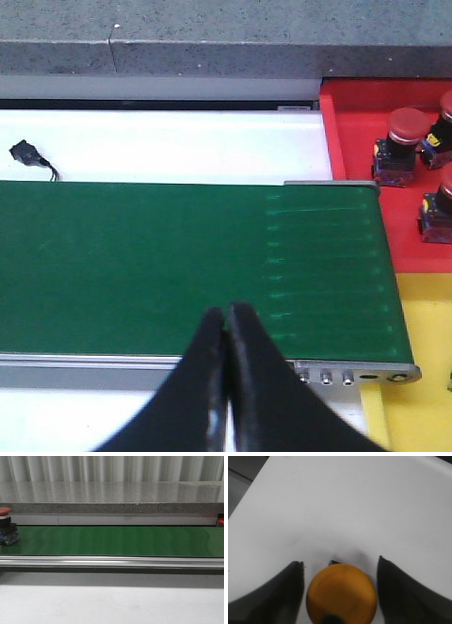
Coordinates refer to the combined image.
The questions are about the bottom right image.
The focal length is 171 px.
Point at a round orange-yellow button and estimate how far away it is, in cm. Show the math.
Location: (340, 593)
Edge pixels: (307, 592), (376, 592)
Apparent size = 376 − 307 = 69 px
True size ≈ 3.8 cm
Depth = focal length × true size / apparent size = 171 × 3.8 / 69 = 9.4 cm
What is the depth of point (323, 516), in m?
0.17
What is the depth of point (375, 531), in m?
0.17
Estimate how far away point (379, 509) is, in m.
0.18
